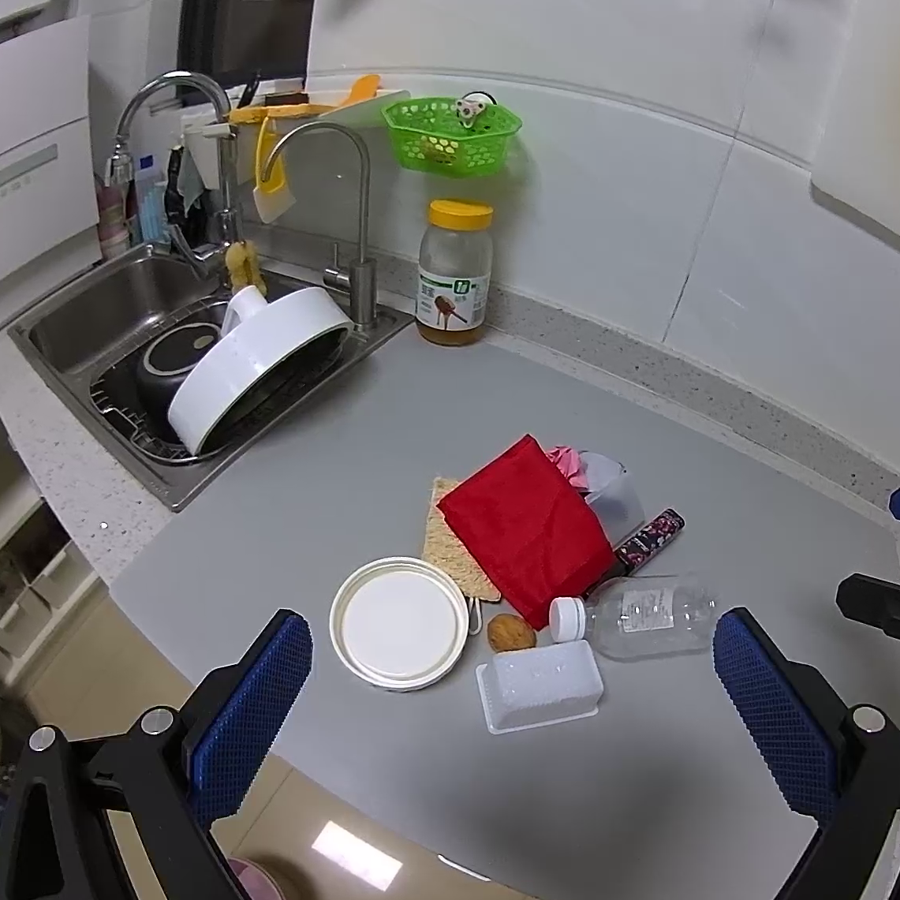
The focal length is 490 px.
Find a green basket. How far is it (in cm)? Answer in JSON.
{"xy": [427, 134], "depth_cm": 38.8}
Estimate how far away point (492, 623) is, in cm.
34.0
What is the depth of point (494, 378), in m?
0.553
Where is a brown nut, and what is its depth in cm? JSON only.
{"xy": [509, 632], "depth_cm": 33.2}
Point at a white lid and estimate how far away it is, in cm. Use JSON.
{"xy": [400, 615], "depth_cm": 32.4}
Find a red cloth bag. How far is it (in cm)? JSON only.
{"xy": [523, 522], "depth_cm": 36.3}
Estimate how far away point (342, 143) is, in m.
0.540
